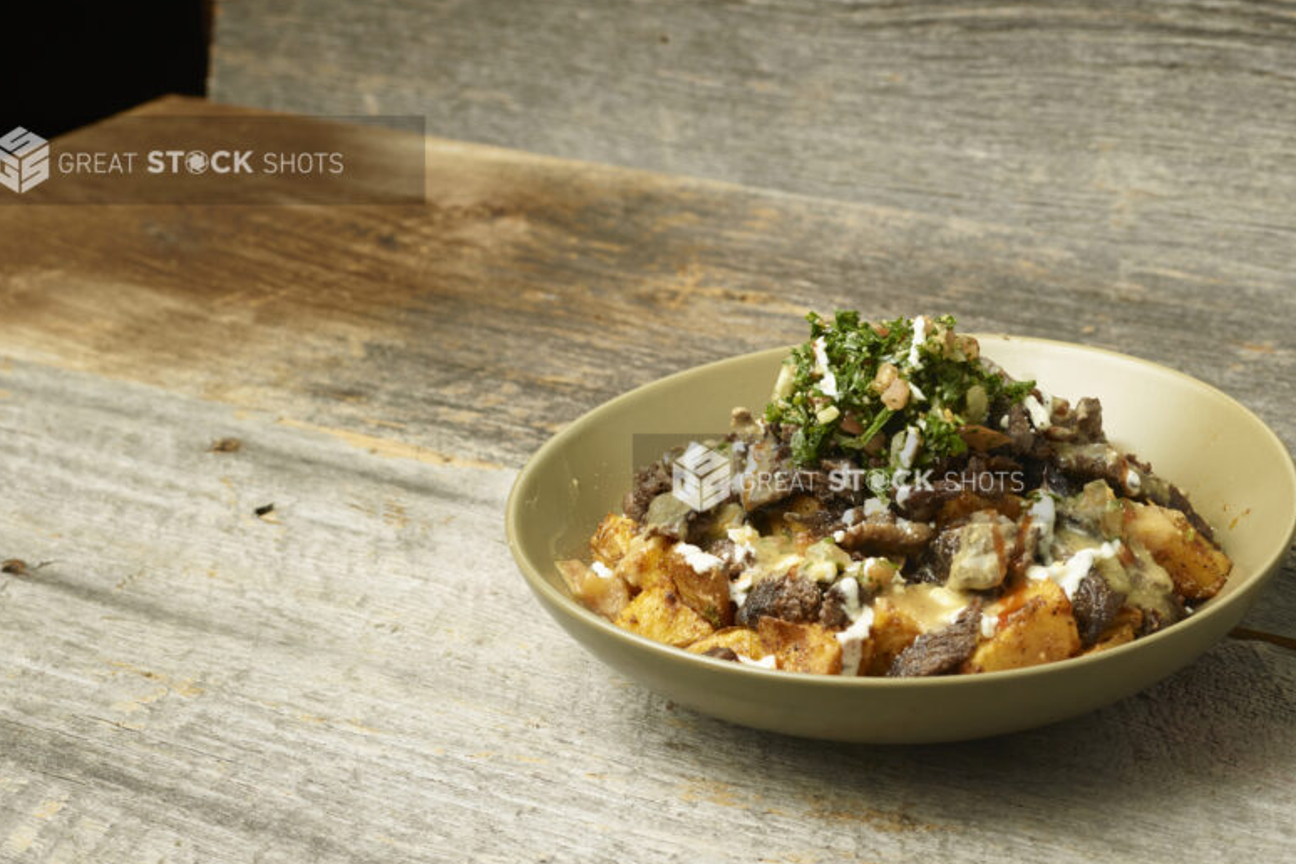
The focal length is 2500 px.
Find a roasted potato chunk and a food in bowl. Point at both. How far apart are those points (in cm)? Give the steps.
Roasted potato chunk: at (1177, 551), depth ≈ 72.3 cm
Food in bowl: at (900, 521), depth ≈ 70.8 cm
Offset in the image plane ≈ 8.1 cm
Depth offset = 72.3 - 70.8 = 1.5 cm
Straight-line distance = √(offset in the image plane² + depth offset²) = √(8.1² + 1.5²) = 8.2 cm
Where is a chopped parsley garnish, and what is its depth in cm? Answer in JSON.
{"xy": [886, 392], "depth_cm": 71.1}
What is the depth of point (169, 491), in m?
0.869
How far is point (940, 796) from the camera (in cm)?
69.6
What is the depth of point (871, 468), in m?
0.718
